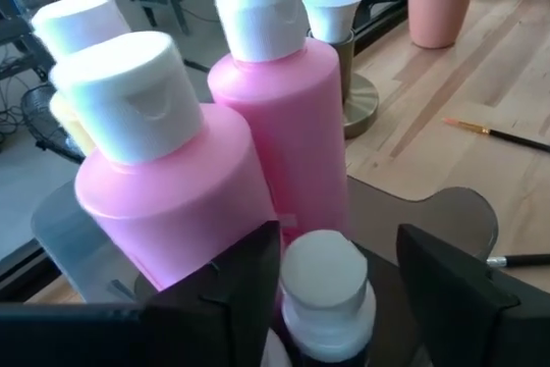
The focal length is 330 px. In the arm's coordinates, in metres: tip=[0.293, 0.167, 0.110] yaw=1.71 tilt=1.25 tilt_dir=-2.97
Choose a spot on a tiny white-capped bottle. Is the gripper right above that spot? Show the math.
Tiny white-capped bottle: at (328, 291)
Where the gripper would land: (341, 243)
Error right in the image ~ -0.004 m
Error up in the image ~ -0.022 m
Image right, in the arm's axes = (cos(yaw), sin(yaw)) = (cos(1.71), sin(1.71)) = (-0.139, 0.990)
Image up, in the arm's axes = (-sin(yaw), cos(yaw)) = (-0.990, -0.139)
Move = error right * image right + error up * image up = -0.004 * (-0.139, 0.990) + (-0.022) * (-0.990, -0.139) = (0.022, -0.001) m
Target = tip + move = (0.293, 0.167) + (0.022, -0.001) = (0.315, 0.166) m
Distance to move = sqrt(0.022**2 + (-0.001)**2) = 0.022 m
Lined up (within 0.02 m)? 0.022 >= 0.02, so no
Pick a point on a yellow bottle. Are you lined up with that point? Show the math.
Yellow bottle: at (69, 126)
Where the gripper would land: (341, 243)
Error right in the image ~ -0.094 m
Error up in the image ~ 0.032 m
Image right, in the arm's axes = (cos(yaw), sin(yaw)) = (cos(1.71), sin(1.71)) = (-0.139, 0.990)
Image up, in the arm's axes = (-sin(yaw), cos(yaw)) = (-0.990, -0.139)
Move = error right * image right + error up * image up = -0.094 * (-0.139, 0.990) + 0.032 * (-0.990, -0.139) = (-0.019, -0.098) m
Target = tip + move = (0.293, 0.167) + (-0.019, -0.098) = (0.274, 0.069) m
Distance to move = sqrt((-0.019)**2 + (-0.098)**2) = 0.100 m
Lined up (within 0.02 m)? 0.100 >= 0.02, so no
